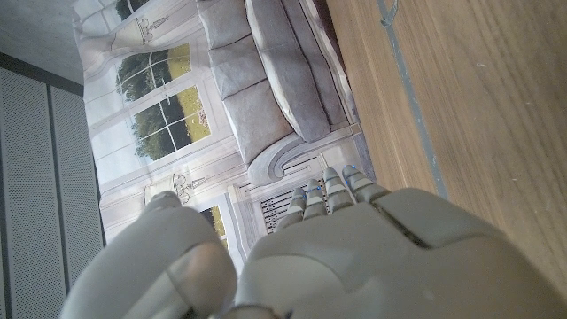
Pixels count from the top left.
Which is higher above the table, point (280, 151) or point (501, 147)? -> Point (280, 151).
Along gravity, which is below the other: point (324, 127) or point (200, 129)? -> Point (324, 127).
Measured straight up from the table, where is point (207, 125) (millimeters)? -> Approximately 429 mm.
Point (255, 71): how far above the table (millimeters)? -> Approximately 245 mm.
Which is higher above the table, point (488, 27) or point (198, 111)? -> Point (198, 111).
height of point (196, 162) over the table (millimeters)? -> Approximately 493 mm.
